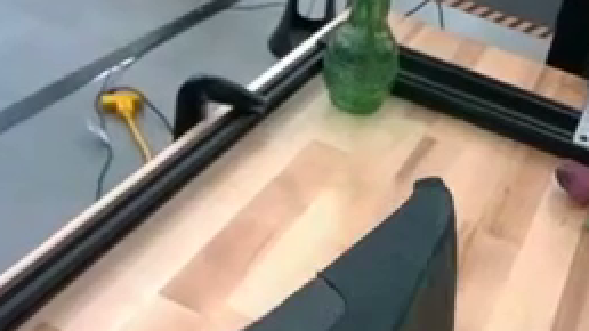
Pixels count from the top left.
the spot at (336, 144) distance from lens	2.3 ft.
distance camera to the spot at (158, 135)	6.9 ft.
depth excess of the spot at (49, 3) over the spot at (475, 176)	6.4 ft.
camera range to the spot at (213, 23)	8.7 ft.
